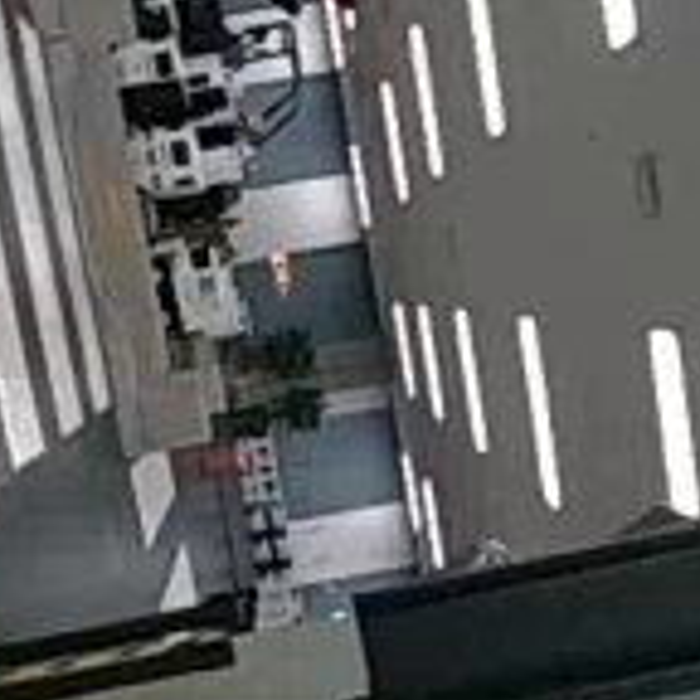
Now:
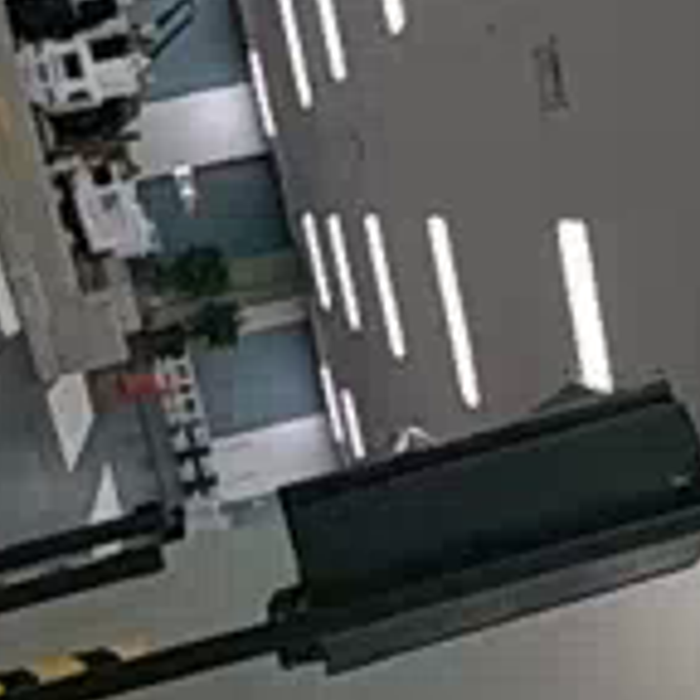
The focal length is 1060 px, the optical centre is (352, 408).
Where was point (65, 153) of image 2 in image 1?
[167, 235]
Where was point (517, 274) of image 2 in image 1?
[606, 384]
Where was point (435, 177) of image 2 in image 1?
[528, 276]
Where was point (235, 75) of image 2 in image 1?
[335, 166]
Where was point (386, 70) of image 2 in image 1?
[484, 169]
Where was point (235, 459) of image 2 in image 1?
[311, 542]
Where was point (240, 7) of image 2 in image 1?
[344, 102]
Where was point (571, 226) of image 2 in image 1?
[662, 335]
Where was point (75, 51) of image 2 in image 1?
[183, 138]
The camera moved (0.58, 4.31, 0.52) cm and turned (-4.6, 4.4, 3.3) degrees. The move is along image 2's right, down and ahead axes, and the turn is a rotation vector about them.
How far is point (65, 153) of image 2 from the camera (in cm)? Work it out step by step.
In image 1: (167, 235)
Lens distortion: small
Without the rotation = (167, 235) rotated by (4.6, -4.4, -3.3) degrees = (65, 156)
Parallax in y = 156 − 153 = 3 px, too small to triangulate
Depth ≈ 932.8 cm
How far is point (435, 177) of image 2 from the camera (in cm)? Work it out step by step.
In image 1: (528, 276)
Lens distortion: small
Without the rotation = (528, 276) rotated by (4.6, -4.4, -3.3) degrees = (437, 183)
Parallax in y = 183 − 177 = 6 px, too small to triangulate
Depth ≈ 647.8 cm
